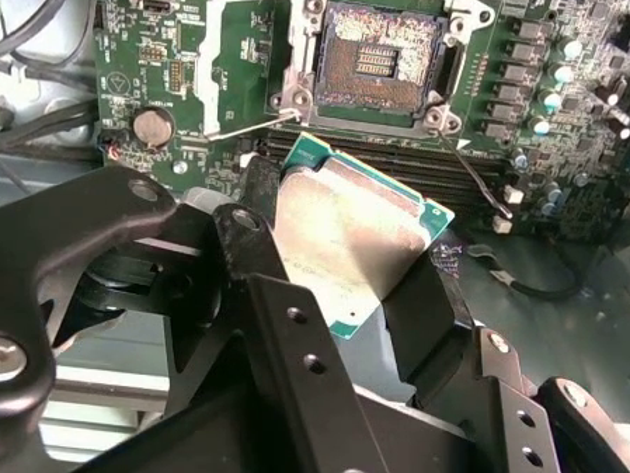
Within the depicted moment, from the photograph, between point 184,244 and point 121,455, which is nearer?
point 121,455

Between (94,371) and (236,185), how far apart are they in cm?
15.2

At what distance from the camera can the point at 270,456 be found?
7.0 centimetres

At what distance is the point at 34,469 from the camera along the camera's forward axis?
6.2 centimetres

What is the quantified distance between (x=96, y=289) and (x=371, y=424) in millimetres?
59

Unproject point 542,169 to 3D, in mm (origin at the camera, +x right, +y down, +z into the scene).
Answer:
(129, -38, 317)

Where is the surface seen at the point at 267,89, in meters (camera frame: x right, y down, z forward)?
(-0.025, -0.077, 0.293)

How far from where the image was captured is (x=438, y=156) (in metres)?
0.31

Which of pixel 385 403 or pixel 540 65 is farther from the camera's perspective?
pixel 540 65

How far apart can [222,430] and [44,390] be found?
2.2 cm

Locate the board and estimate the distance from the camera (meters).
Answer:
(183, 9), 0.272 meters

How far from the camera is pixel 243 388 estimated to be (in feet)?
0.26

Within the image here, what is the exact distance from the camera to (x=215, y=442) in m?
0.07

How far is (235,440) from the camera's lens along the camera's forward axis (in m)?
0.07

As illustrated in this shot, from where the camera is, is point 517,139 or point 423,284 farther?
point 517,139

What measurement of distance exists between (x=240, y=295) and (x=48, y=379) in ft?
0.11

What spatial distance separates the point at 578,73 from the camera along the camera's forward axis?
0.29 metres

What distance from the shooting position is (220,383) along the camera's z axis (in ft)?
0.30
